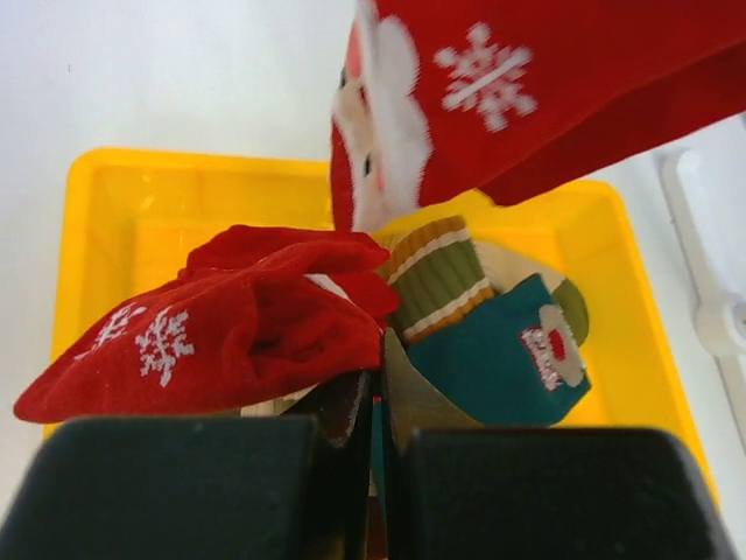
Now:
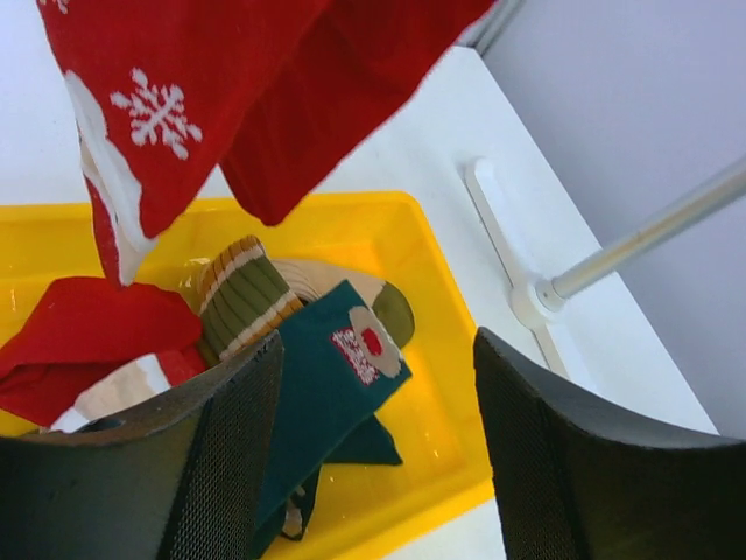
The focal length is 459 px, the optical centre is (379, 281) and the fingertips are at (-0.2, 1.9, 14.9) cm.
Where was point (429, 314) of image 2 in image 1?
[608, 319]
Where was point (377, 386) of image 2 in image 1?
[559, 395]
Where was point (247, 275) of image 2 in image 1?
[449, 256]
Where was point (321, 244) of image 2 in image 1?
[501, 226]
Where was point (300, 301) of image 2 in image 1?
[491, 290]
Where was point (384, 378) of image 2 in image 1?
[565, 387]
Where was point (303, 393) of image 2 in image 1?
[487, 389]
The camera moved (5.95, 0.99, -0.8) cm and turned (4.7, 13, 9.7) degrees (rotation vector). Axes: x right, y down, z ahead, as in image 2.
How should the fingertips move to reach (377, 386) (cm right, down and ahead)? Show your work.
Same point in image 1: (559, 395)
Lens distortion: small
Corrected for the turn = (559, 395) rotated by (-4.7, -13, -9.7) degrees = (468, 405)
Parallax in x = 468 - 377 = 91 px
Pixels from centre = 468 - 379 = 89 px
Depth = (focal length × move right - pixels from centre × move ahead) / parallax = (459 × 5.95 - 89 × (-0.8)) / 91 = (2731.05 - (-71.2)) / 91 = 2802.25 / 91 = 30.8 cm
Right of the camera = (x - centre x) × depth / focal length = (377 - 379) × 30.8 / 459 = -0.1 cm
Down from the camera = (y - centre y) × depth / focal length = (386 - 281) × 30.8 / 459 = 7.0 cm
From the fingertips = (right, down, depth) - fingertips = (-0.1, 7.0, 30.8) - (-0.2, 1.9, 14.9) = (0.1, 5.1, 15.9) cm
Between the fingers? no
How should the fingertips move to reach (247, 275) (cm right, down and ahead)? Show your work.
Same point in image 1: (449, 256)
Lens distortion: small
Corrected for the turn = (449, 256) rotated by (-4.7, -13, -9.7) degrees = (343, 291)
Parallax in x = 343 - 247 = 96 px
Pixels from centre = 343 - 379 = -36 px
Depth = (focal length × move right - pixels from centre × move ahead) / parallax = (459 × 5.95 - (-36) × (-0.8)) / 96 = (2731.05 - 28.8) / 96 = 2702.25 / 96 = 28.1 cm
Right of the camera = (x - centre x) × depth / focal length = (247 - 379) × 28.1 / 459 = -8.1 cm
Down from the camera = (y - centre y) × depth / focal length = (275 - 281) × 28.1 / 459 = -0.4 cm
From the fingertips = (right, down, depth) - fingertips = (-8.1, -0.4, 28.1) - (-0.2, 1.9, 14.9) = (-7.9, -2.3, 13.2) cm
Between the fingers? no
